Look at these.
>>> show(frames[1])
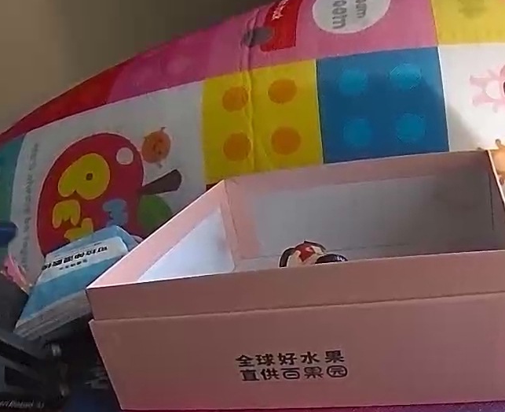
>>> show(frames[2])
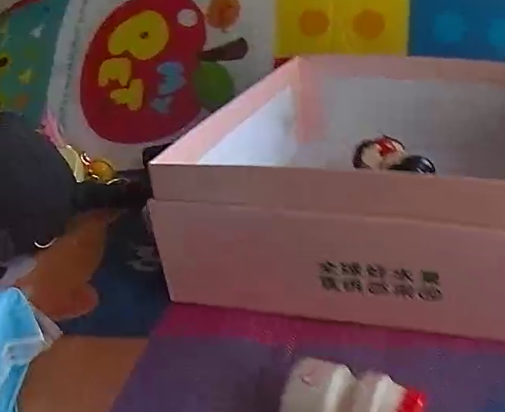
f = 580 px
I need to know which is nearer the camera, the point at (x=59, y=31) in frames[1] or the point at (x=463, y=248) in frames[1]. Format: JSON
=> {"answer": "point at (x=463, y=248) in frames[1]"}
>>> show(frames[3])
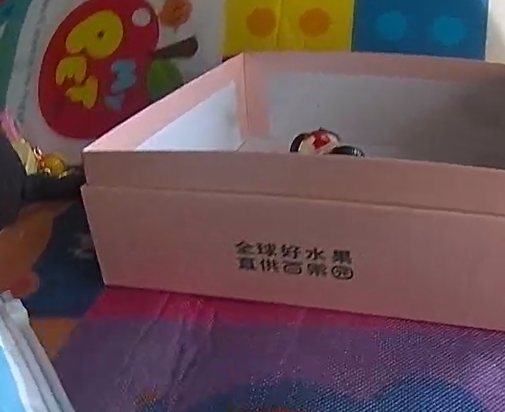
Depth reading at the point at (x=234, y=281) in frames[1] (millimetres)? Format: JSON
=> {"answer_mm": 240}
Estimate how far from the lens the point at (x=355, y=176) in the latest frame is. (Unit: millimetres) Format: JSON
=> {"answer_mm": 208}
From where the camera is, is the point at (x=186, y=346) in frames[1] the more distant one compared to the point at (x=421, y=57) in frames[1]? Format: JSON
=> {"answer": false}
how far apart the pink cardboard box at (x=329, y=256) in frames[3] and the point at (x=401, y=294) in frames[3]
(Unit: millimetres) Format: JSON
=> {"answer_mm": 32}
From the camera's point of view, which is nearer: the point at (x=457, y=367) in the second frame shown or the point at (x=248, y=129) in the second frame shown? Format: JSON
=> {"answer": "point at (x=457, y=367) in the second frame shown"}
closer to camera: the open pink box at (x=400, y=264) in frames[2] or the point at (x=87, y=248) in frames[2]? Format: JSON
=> {"answer": "open pink box at (x=400, y=264) in frames[2]"}
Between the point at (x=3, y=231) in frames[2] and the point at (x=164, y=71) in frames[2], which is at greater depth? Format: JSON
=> {"answer": "point at (x=164, y=71) in frames[2]"}
